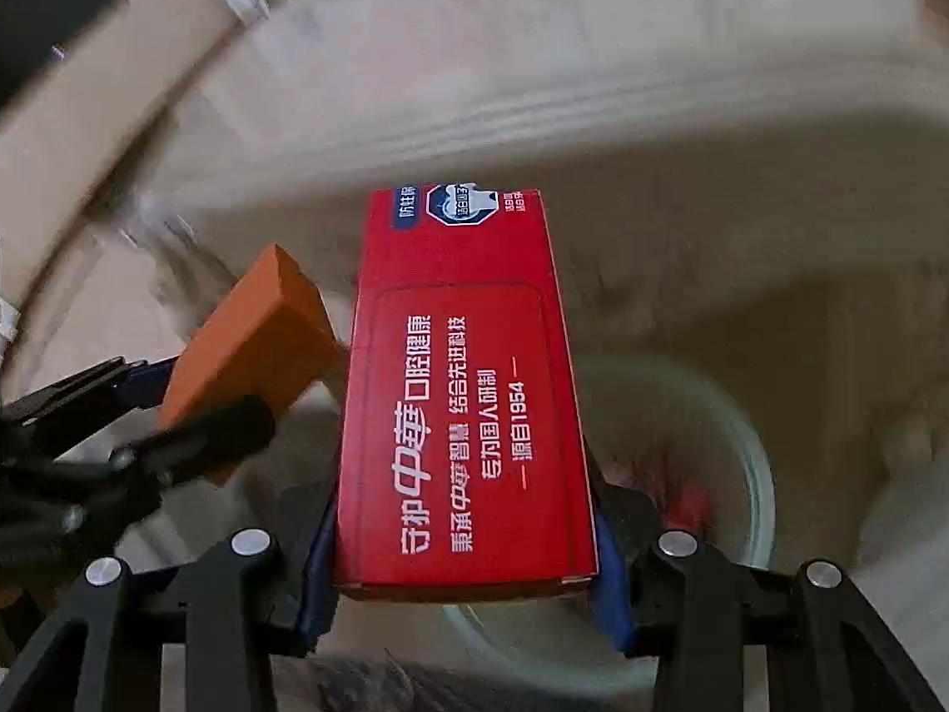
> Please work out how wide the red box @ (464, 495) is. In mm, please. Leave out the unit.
46
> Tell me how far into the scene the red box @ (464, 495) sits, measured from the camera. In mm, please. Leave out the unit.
89
